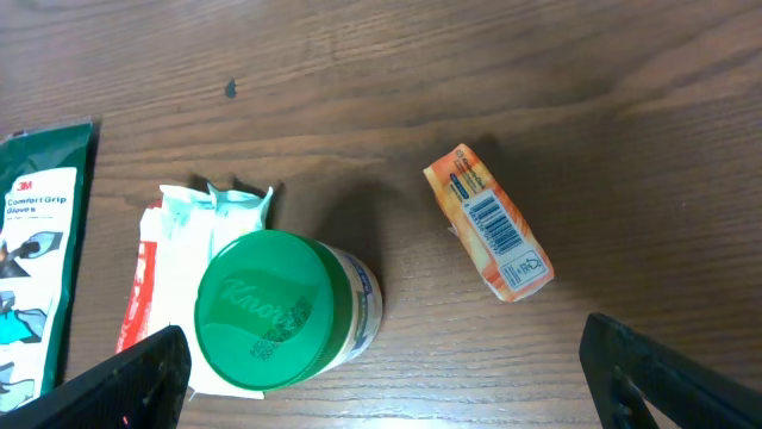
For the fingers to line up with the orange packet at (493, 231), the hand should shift 5.2 cm to the right.
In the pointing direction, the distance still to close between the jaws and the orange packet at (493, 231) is 8.3 cm.
